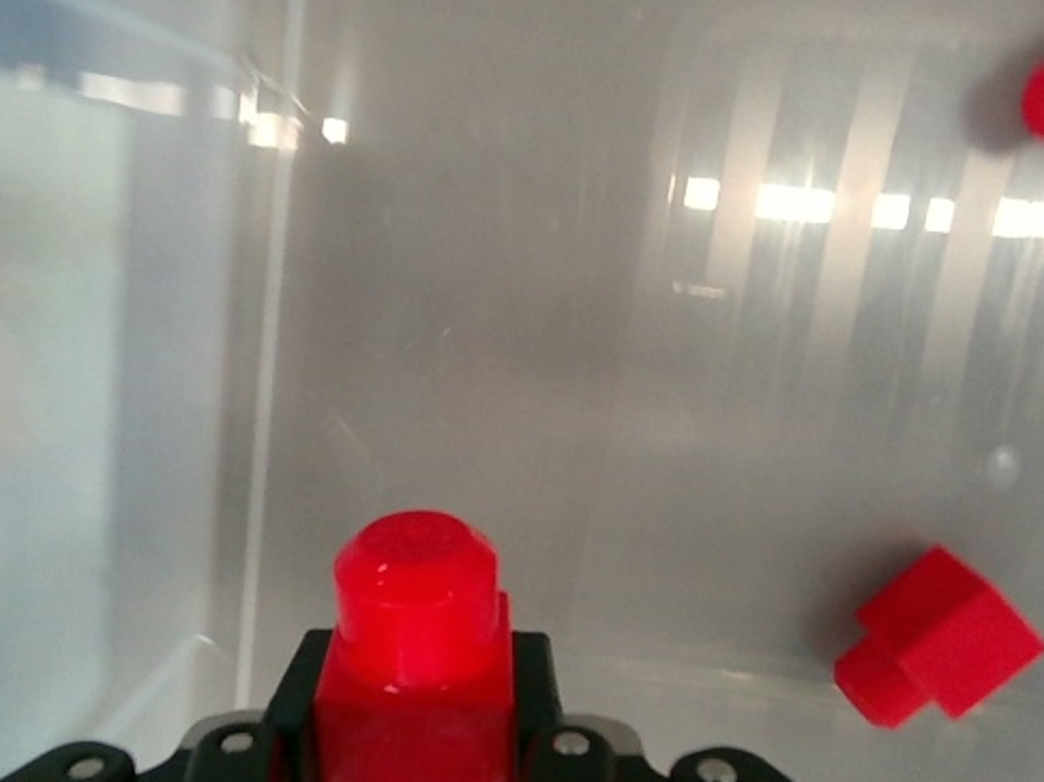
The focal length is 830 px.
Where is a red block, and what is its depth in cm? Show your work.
Pixel: (416, 735)
Edges: (316, 697), (513, 697)
Size in the image = 513 - 316 = 197 px
Actual size ≈ 3.0 cm
Depth = focal length · actual size / size in the image = 830 · 3.0 / 197 = 12.6 cm
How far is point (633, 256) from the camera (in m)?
0.259
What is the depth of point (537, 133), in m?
0.252
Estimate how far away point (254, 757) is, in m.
0.115
